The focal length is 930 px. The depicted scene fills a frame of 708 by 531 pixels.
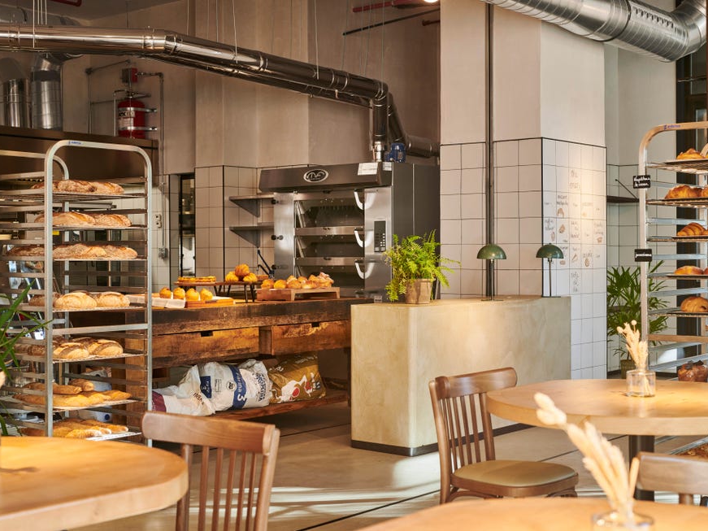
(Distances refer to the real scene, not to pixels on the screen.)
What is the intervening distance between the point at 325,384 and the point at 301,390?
5.39 feet

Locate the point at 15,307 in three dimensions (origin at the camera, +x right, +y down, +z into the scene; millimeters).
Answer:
(-1380, 172, 3757)

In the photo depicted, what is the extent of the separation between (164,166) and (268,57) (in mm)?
3224

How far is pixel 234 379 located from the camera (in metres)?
6.21

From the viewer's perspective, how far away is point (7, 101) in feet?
32.1

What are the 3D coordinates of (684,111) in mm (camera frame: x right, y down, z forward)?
(3466, -1610, 9767)

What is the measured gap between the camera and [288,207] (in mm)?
9078

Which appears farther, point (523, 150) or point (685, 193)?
point (523, 150)

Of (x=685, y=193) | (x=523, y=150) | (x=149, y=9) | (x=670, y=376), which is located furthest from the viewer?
(x=149, y=9)

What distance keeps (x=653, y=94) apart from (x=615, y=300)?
2.31 metres

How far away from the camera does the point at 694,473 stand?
2140 mm

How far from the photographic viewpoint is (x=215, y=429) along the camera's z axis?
2.48 metres

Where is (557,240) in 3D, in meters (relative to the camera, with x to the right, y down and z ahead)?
(1.62, -0.20, 7.41)

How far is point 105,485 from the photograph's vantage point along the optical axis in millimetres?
2016

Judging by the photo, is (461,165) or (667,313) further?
(461,165)

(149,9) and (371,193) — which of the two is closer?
(371,193)

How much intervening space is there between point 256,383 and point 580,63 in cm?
386

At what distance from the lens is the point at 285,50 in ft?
32.0

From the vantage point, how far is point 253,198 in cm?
974

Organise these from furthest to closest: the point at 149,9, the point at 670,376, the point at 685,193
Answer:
the point at 149,9 > the point at 670,376 > the point at 685,193

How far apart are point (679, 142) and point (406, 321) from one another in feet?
16.6

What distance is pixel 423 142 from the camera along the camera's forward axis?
33.5 feet

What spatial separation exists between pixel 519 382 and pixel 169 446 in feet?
8.41
